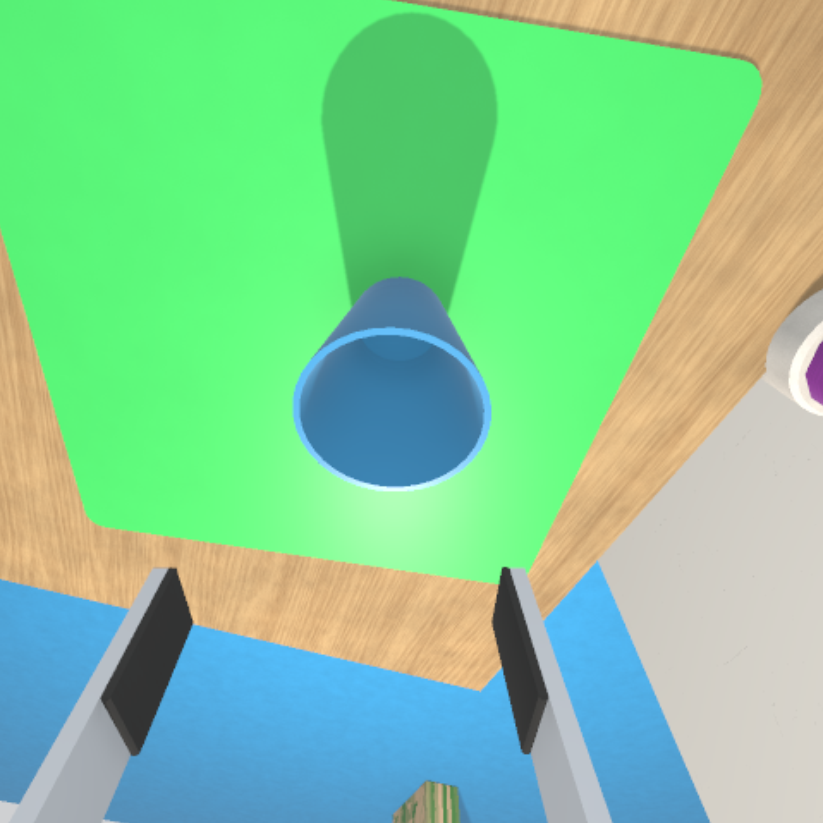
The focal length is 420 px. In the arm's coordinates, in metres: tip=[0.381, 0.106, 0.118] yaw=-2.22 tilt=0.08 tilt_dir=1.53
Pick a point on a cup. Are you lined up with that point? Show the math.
Cup: at (392, 394)
Spot straight below the gripper: (386, 312)
Offset right in the image ≈ 0.005 m
Offset up in the image ≈ -0.039 m
Image right, in the arm's axes = (cos(yaw), sin(yaw)) = (cos(-2.22), sin(-2.22)) = (-0.605, -0.797)
Image up, in the arm's axes = (-sin(yaw), cos(yaw)) = (0.797, -0.605)
Move = offset right × image right + offset up × image up = 0.005 × (-0.605, -0.797) + (-0.039) × (0.797, -0.605) = (-0.034, 0.020) m
New position = tip + move = (0.381, 0.106) + (-0.034, 0.020) = (0.347, 0.126) m
Distance to move = √((-0.034)² + 0.020²) = 0.039 m
Lined up (within 0.02 m)? 0.039 ≥ 0.02, so no
